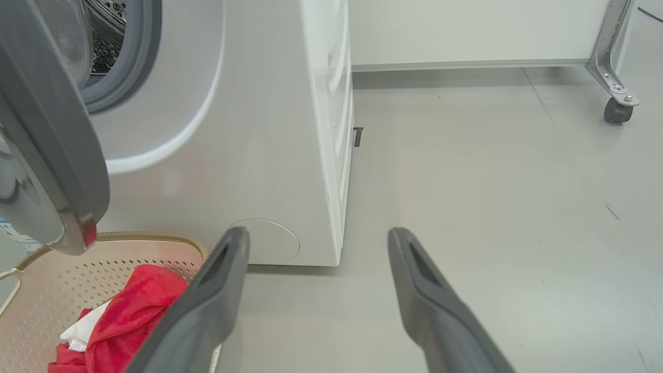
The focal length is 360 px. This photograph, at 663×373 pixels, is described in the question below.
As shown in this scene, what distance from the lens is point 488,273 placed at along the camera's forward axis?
0.55 metres

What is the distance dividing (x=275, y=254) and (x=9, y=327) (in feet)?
1.18

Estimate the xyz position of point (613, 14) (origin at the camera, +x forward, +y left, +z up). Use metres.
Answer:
(0.818, -0.594, 0.362)

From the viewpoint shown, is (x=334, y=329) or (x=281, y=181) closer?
(x=281, y=181)

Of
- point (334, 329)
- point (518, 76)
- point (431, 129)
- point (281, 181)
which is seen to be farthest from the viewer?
point (518, 76)

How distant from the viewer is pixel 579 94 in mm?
927

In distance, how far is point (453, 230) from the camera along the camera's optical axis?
0.62 meters

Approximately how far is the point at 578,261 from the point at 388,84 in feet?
2.24

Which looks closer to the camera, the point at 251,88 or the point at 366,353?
the point at 251,88

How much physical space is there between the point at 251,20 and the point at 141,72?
14.2 centimetres

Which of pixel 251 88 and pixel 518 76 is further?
pixel 518 76

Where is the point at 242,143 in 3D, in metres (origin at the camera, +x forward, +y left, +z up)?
(0.399, 0.100, 0.049)

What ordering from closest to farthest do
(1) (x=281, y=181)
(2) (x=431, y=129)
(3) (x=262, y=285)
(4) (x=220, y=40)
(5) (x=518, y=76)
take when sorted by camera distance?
(4) (x=220, y=40) < (1) (x=281, y=181) < (3) (x=262, y=285) < (2) (x=431, y=129) < (5) (x=518, y=76)

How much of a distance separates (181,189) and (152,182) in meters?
0.04

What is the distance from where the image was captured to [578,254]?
56.7 centimetres

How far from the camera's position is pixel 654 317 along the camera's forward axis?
475mm

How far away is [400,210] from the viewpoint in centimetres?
67.0

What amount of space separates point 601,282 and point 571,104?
1.723 ft

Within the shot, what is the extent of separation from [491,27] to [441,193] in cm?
43.1

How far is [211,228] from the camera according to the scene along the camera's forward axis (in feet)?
1.62

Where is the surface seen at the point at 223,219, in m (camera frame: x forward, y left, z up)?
(0.480, 0.149, -0.043)

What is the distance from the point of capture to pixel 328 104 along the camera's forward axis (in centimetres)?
43.3

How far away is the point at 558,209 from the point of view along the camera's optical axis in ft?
2.10
